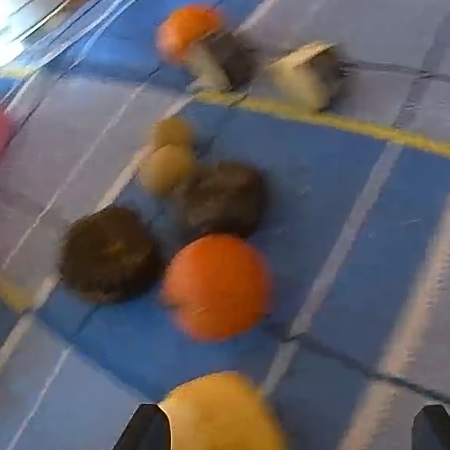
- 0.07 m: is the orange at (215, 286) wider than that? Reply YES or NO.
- NO
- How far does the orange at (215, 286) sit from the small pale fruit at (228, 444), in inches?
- 2.2 in
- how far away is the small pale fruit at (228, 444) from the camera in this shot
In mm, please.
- 149 mm
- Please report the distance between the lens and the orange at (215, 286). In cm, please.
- 16.8 cm
